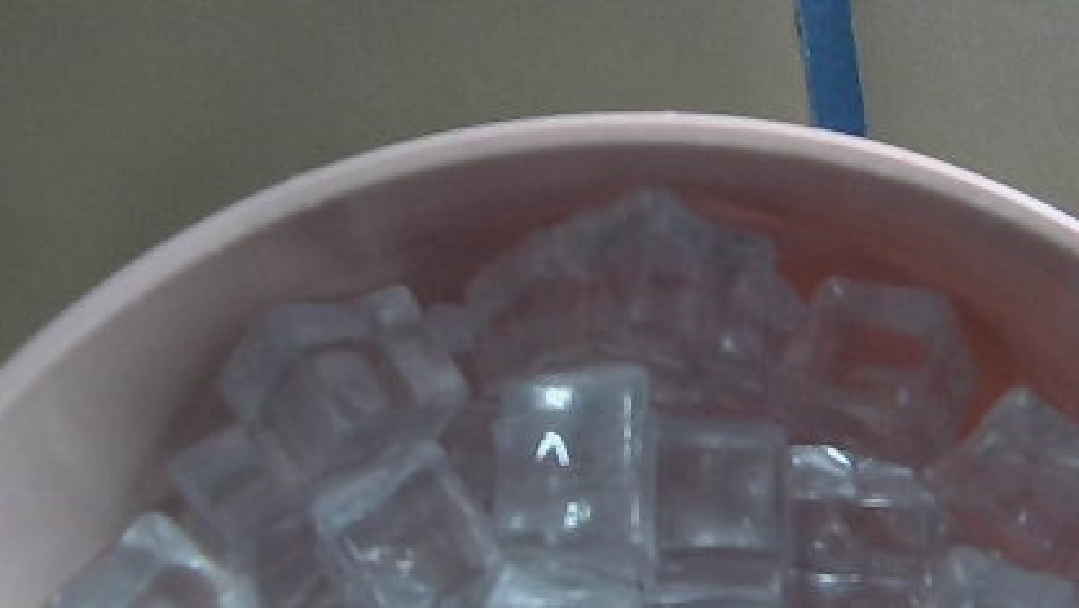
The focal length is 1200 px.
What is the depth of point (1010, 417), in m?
0.18
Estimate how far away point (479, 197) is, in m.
0.15
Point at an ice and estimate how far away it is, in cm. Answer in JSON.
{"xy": [1036, 485], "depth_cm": 18.1}
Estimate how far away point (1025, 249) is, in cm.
13.5
